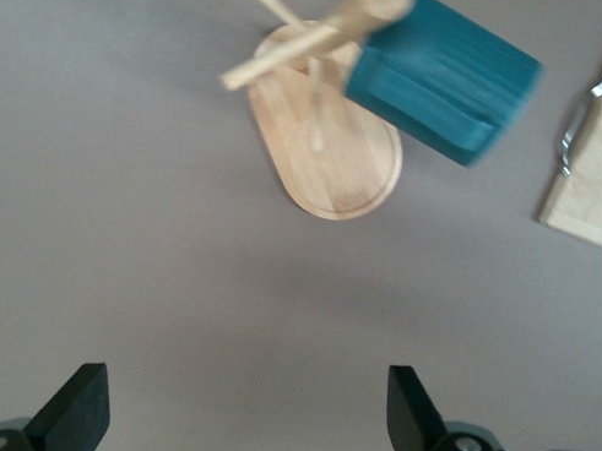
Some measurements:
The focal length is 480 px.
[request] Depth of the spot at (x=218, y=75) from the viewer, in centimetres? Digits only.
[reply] 49.2
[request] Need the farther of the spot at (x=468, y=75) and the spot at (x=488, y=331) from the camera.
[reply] spot at (x=488, y=331)
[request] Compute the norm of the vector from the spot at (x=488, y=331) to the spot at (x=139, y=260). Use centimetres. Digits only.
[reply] 43.9
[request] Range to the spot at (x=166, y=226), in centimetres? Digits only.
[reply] 51.9
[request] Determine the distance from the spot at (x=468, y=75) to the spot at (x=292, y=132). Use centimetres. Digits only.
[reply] 25.9
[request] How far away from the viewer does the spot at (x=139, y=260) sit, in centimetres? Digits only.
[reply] 52.3
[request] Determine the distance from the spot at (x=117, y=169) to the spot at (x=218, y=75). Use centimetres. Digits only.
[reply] 14.8
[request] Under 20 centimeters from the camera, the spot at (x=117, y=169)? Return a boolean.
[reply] False
